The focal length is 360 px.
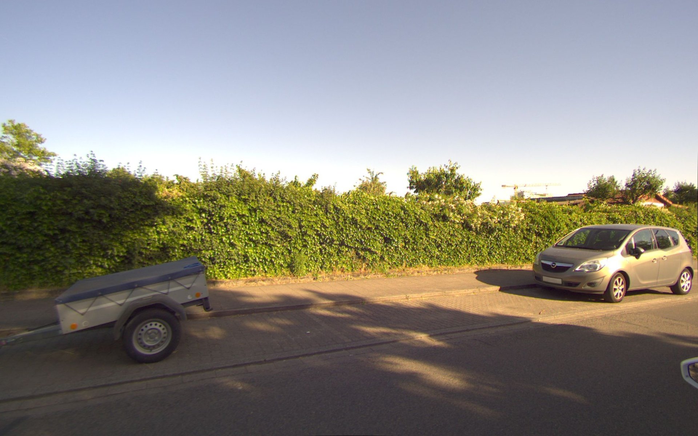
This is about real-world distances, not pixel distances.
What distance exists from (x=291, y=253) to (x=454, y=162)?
45.8 feet

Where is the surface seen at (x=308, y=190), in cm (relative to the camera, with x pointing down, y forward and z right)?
(-70, 880, -105)

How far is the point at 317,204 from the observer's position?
28.8ft

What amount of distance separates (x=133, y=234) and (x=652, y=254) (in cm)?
1113

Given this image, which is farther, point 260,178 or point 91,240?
point 260,178

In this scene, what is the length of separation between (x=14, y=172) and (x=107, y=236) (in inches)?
70.4

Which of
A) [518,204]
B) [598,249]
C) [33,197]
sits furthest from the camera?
[518,204]

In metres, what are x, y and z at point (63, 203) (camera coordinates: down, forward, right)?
(-0.29, 6.48, -5.22)

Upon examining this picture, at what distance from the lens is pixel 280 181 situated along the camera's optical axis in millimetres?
8548

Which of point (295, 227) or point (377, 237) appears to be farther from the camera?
point (377, 237)

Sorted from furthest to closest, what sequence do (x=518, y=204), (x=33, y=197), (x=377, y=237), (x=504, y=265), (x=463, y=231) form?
(x=518, y=204) > (x=463, y=231) > (x=504, y=265) > (x=377, y=237) > (x=33, y=197)

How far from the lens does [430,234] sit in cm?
1040

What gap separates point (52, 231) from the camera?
648 cm

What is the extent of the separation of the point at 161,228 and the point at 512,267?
8910 mm

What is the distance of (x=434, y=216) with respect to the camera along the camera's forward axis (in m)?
10.4

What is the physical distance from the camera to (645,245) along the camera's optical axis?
793 centimetres

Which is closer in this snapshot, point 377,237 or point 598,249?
point 598,249

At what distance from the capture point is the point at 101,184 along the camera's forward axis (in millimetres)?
6510

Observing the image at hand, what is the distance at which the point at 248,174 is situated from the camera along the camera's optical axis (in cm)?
830

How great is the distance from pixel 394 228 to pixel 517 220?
5.03 m

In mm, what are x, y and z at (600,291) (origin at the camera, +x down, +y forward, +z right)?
(1445, 7591, 5264)

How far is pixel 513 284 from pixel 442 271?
1597 millimetres

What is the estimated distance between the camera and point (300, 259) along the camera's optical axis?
8.48m
